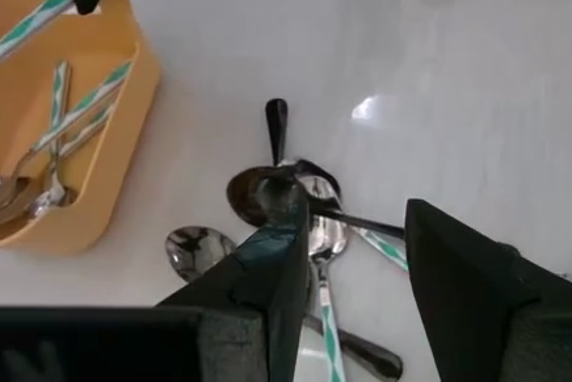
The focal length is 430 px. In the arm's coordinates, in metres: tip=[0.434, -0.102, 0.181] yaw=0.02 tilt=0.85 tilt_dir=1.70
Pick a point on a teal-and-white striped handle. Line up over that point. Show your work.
Teal-and-white striped handle: pixel (59, 1)
Going straight down, the gripper lands at: (365, 318)
Offset right in the picture ≈ -0.196 m
Offset up in the picture ≈ 0.193 m
Picture right, in the arm's axes = (cos(yaw), sin(yaw)) = (cos(0.02), sin(0.02)) = (1.000, 0.020)
Picture up, in the arm's axes = (-sin(yaw), cos(yaw)) = (-0.020, 1.000)
Move = offset right × picture right + offset up × picture up = -0.196 × (1.000, 0.020) + 0.193 × (-0.020, 1.000) = (-0.200, 0.189) m
Target = tip + move = (0.434, -0.102) + (-0.200, 0.189) = (0.234, 0.087) m
Length of the move = √((-0.200)² + 0.189²) = 0.275 m
Lined up to begin with (within 0.02 m)? 0.275 ≥ 0.02, so no
